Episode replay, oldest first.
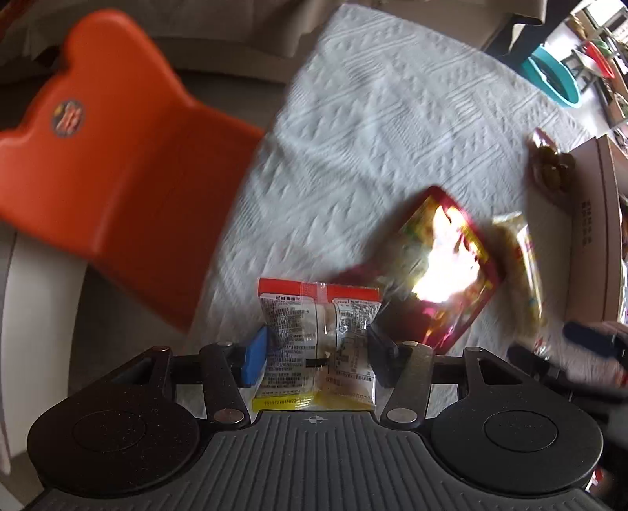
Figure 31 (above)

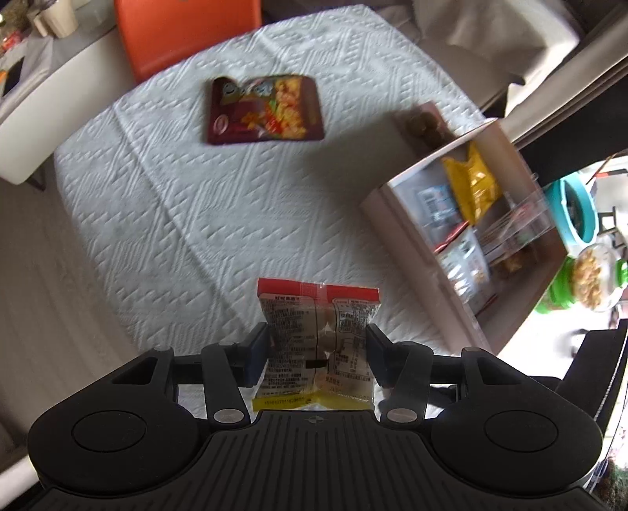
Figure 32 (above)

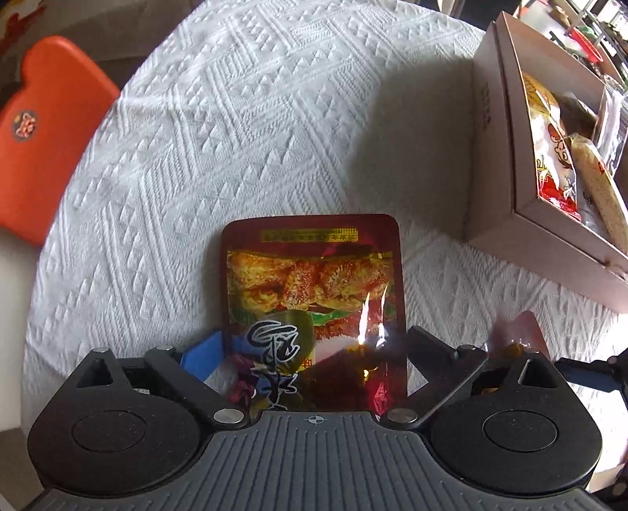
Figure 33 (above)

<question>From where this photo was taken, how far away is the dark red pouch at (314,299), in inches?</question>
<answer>5.4</answer>
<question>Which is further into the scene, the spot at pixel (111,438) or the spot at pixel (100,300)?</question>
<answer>spot at pixel (100,300)</answer>
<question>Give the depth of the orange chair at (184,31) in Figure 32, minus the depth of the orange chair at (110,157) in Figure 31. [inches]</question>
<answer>4.7</answer>
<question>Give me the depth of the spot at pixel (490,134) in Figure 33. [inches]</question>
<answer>6.0</answer>
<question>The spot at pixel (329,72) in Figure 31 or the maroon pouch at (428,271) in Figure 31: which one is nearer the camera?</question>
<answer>maroon pouch at (428,271) in Figure 31</answer>
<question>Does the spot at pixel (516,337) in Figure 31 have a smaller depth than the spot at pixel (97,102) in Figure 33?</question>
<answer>yes</answer>
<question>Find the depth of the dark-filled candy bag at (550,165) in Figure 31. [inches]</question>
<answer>8.6</answer>
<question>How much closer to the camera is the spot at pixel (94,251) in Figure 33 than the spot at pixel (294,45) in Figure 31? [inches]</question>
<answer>12.1</answer>
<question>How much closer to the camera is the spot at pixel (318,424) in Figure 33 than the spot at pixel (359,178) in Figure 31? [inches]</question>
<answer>5.8</answer>
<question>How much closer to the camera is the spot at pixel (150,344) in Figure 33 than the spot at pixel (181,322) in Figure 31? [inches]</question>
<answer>9.6</answer>
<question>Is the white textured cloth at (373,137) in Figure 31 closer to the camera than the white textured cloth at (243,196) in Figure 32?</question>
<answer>yes</answer>
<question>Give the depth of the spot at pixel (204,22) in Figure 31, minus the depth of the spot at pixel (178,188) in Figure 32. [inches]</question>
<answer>8.1</answer>
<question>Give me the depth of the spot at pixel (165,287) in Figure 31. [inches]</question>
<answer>15.7</answer>
